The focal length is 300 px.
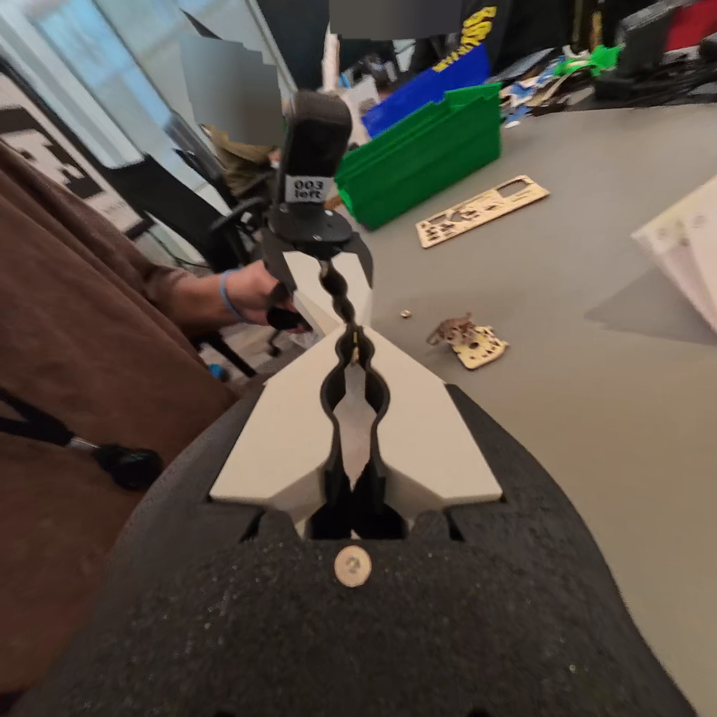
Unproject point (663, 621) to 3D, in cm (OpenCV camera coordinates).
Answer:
(13.1, 11.3, 13.0)

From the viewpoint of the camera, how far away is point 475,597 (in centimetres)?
4.6

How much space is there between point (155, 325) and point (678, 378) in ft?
1.397

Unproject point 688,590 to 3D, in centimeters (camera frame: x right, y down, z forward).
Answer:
(14.5, 10.2, 13.2)

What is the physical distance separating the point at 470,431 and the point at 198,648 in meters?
0.067

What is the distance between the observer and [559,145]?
0.466 metres

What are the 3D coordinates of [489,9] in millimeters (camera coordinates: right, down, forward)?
(362, -965, 832)

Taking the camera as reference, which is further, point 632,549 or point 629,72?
point 629,72

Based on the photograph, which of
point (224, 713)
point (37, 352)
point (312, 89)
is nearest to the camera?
point (224, 713)

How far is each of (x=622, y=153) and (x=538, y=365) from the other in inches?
13.88

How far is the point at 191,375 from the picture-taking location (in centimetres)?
31.8

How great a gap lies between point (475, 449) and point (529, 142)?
0.658 m

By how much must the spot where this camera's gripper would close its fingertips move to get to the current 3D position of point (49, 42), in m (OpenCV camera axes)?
(-3.435, -3.504, 3.192)

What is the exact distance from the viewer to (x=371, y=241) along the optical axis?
550 millimetres

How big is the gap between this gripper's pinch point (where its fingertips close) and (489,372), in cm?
15.3

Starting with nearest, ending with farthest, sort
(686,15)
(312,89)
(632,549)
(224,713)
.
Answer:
(224,713), (632,549), (686,15), (312,89)

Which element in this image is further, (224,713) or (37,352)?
(37,352)

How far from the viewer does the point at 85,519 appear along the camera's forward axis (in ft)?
0.651

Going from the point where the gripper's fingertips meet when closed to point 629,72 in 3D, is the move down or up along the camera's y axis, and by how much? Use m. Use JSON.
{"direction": "up", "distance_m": 0.410}

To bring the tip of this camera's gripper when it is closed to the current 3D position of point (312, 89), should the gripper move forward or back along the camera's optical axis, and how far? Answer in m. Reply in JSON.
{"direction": "forward", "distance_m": 2.935}

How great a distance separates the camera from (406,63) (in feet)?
10.514

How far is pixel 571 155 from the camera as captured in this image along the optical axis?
0.430 m

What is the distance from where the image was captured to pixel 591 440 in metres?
0.186

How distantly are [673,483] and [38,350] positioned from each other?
1.327 feet

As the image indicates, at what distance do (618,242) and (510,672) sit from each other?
0.365 meters

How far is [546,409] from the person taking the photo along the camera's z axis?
0.692 feet

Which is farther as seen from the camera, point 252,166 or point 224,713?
point 252,166
